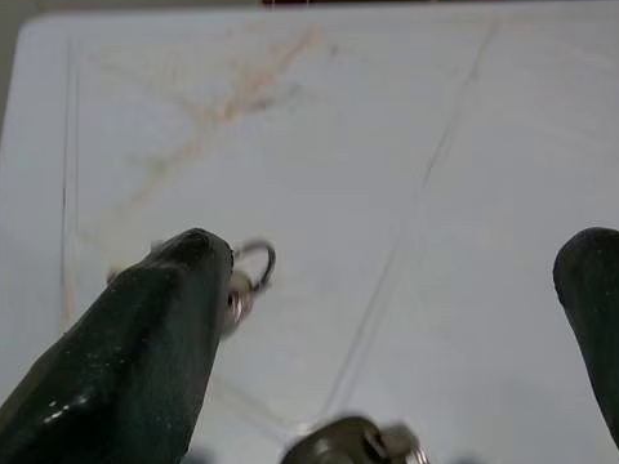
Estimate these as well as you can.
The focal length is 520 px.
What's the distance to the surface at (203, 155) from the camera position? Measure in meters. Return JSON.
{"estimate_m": 0.246}
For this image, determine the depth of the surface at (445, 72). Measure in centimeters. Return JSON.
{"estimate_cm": 31.6}
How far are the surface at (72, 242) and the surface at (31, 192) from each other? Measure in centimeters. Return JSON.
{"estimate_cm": 3.6}
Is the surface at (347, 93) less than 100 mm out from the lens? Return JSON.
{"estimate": false}
